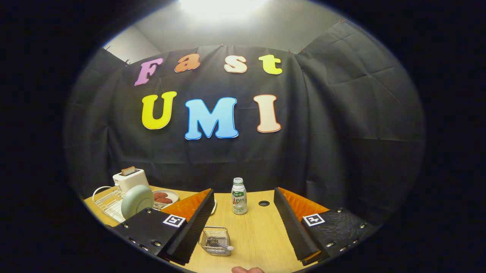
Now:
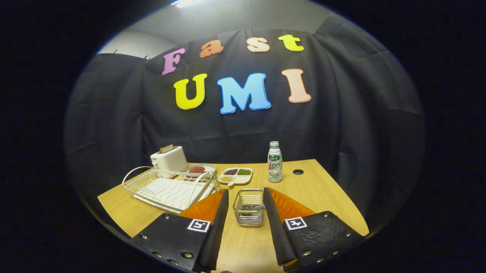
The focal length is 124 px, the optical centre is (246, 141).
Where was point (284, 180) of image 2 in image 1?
[249, 212]
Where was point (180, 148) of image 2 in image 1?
[142, 171]
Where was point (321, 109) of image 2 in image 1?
[290, 139]
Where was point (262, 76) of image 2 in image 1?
[233, 101]
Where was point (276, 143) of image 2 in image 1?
[240, 180]
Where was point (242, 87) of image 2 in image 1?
[210, 112]
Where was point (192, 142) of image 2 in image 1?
[155, 165]
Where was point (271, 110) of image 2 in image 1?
[238, 139]
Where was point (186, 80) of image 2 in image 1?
[155, 96]
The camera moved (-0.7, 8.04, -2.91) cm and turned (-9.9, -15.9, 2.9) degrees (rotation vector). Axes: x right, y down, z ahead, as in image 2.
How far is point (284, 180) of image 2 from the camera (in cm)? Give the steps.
In image 1: (249, 212)
Lens distortion: too large to triangulate
Depth ≈ 52.3 cm
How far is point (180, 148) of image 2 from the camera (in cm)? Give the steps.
In image 1: (142, 171)
Lens distortion: too large to triangulate
Depth ≈ 69.3 cm
